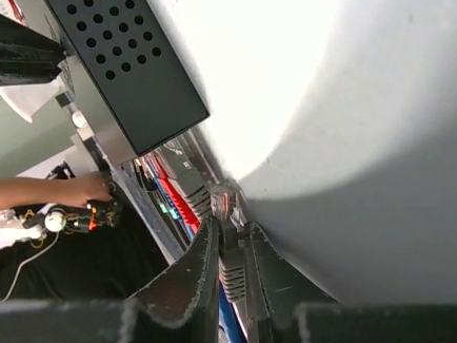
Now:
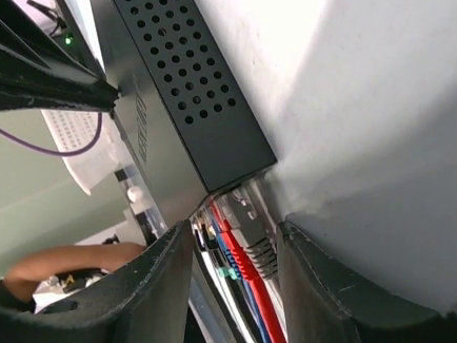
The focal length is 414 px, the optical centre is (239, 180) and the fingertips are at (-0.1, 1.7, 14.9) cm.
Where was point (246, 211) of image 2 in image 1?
[181, 161]
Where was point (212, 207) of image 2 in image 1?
[147, 156]
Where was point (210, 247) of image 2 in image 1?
[149, 189]
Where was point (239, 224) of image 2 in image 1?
[175, 175]
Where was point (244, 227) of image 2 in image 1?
[180, 178]
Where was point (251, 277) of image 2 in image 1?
[191, 221]
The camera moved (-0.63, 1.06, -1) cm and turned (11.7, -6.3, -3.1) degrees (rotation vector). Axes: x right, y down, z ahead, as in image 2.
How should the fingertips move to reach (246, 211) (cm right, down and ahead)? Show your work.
Match in image 1: (181, 161)
Lens distortion: small
Corrected for the turn = (181, 161) rotated by (-11.7, 6.3, 3.1) degrees = (225, 244)
Disparity in y = 244 - 211 = 33 px
Pixels from centre = 244 - 180 = 64 px
Depth = (focal length * move down - pixels from centre * move ahead) / disparity = (414 * 1.06 - 64 * (-1)) / 33 = (438.84 - (-64)) / 33 = 502.84 / 33 = 15.2 cm
Right of the camera = (x - centre x) * depth / focal length = (246 - 239) * 15.2 / 414 = 0.3 cm
Down from the camera = (y - centre y) * depth / focal length = (211 - 180) * 15.2 / 414 = 1.1 cm
Offset = (right, down, depth) - fingertips = (0.3, 1.1, 15.2) - (-0.1, 1.7, 14.9) = (0.4, -0.6, 0.3) cm
Would the fingertips close on that exact spot? maybe
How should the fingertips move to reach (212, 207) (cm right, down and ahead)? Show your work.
Match in image 1: (147, 156)
Lens distortion: small
Corrected for the turn = (147, 156) rotated by (-11.7, 6.3, 3.1) degrees = (193, 237)
Disparity in y = 237 - 207 = 30 px
Pixels from centre = 237 - 180 = 57 px
Depth = (focal length * move down - pixels from centre * move ahead) / disparity = (414 * 1.06 - 57 * (-1)) / 30 = (438.84 - (-57)) / 30 = 495.84 / 30 = 16.5 cm
Right of the camera = (x - centre x) * depth / focal length = (212 - 239) * 16.5 / 414 = -1.1 cm
Down from the camera = (y - centre y) * depth / focal length = (207 - 180) * 16.5 / 414 = 1.1 cm
Offset = (right, down, depth) - fingertips = (-1.1, 1.1, 16.5) - (-0.1, 1.7, 14.9) = (-1.0, -0.6, 1.6) cm
Would the fingertips close on that exact spot? maybe
